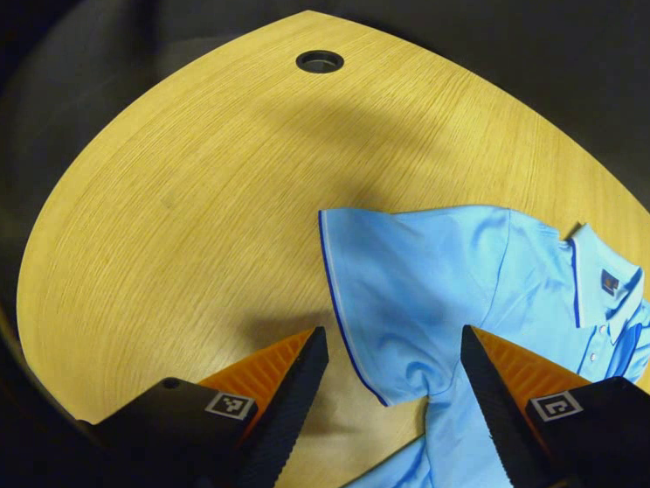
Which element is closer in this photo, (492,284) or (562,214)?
(492,284)

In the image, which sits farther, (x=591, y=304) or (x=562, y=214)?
(x=562, y=214)

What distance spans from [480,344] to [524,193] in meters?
0.197

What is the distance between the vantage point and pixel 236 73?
243 millimetres

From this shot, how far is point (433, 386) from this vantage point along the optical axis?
0.526ft

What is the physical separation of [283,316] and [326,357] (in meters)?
0.040

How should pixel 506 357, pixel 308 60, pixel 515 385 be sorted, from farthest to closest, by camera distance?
pixel 308 60 > pixel 506 357 > pixel 515 385

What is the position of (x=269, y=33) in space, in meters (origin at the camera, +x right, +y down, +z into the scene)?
(-0.103, -0.315, 0.276)

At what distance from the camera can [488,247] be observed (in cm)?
19.6

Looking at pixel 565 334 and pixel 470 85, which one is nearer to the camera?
pixel 565 334

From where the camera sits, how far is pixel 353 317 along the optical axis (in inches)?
6.93

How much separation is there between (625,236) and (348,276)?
0.387 meters

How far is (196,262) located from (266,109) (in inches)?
6.36

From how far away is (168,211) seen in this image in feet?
0.625

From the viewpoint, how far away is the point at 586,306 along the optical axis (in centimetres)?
17.5

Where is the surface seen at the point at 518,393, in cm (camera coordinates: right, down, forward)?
(6.4, 6.5, 7.0)

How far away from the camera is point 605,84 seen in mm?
143

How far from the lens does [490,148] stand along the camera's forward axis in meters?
0.236

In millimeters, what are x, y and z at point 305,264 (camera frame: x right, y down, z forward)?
(-14, 16, 187)

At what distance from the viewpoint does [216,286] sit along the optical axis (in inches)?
7.00

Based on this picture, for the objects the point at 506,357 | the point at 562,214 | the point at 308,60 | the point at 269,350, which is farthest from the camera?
the point at 308,60

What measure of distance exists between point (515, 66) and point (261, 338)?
0.428 meters

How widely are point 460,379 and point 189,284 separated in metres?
0.202
